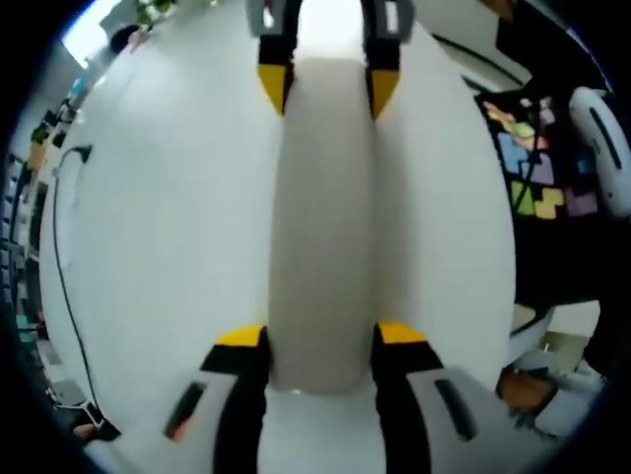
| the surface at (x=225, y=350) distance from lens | 7.3 cm. |
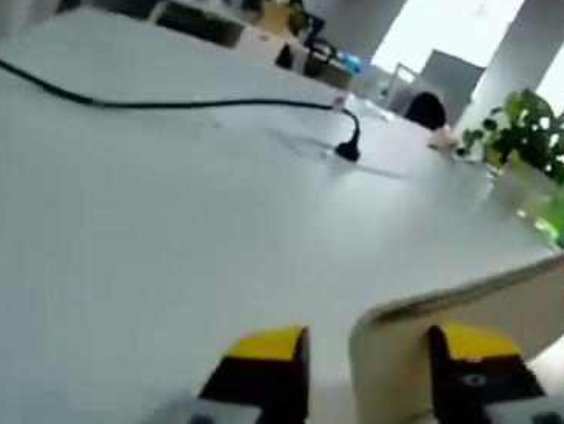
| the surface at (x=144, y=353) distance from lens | 11.9 cm. |
